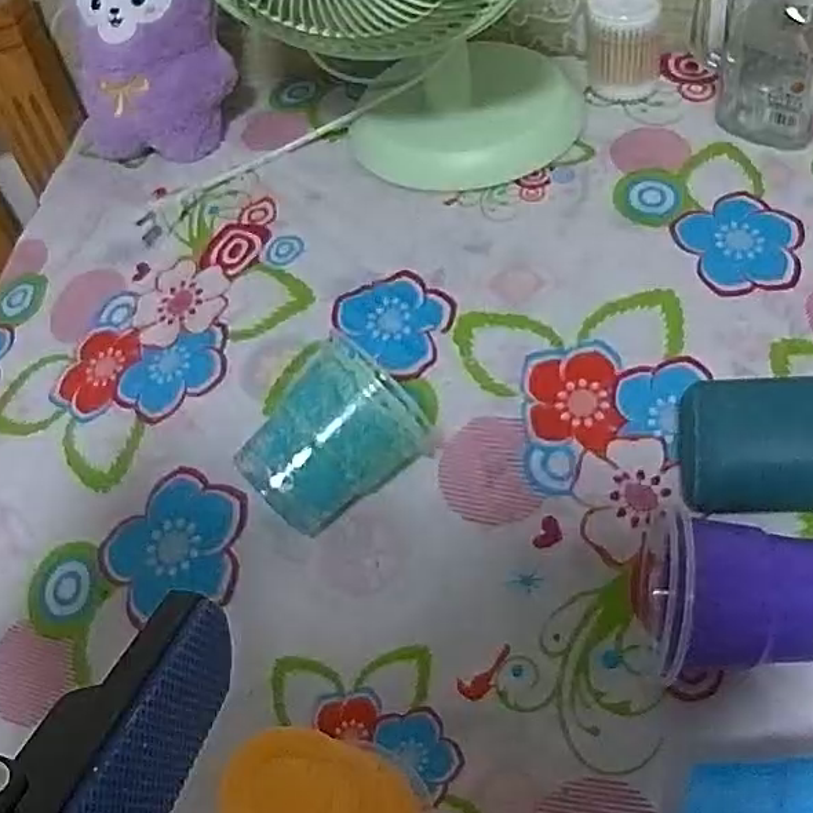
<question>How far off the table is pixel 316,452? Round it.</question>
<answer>5 centimetres</answer>
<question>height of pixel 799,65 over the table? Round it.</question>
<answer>7 centimetres</answer>
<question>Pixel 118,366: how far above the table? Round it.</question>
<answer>0 centimetres</answer>
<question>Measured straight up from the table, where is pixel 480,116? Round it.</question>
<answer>2 centimetres</answer>
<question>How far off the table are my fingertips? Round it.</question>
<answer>24 centimetres</answer>
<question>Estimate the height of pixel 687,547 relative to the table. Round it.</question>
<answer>7 centimetres</answer>
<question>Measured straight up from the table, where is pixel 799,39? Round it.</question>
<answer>9 centimetres</answer>
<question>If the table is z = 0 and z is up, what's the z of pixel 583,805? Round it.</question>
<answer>0 centimetres</answer>
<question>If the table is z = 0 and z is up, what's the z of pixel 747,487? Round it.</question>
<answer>4 centimetres</answer>
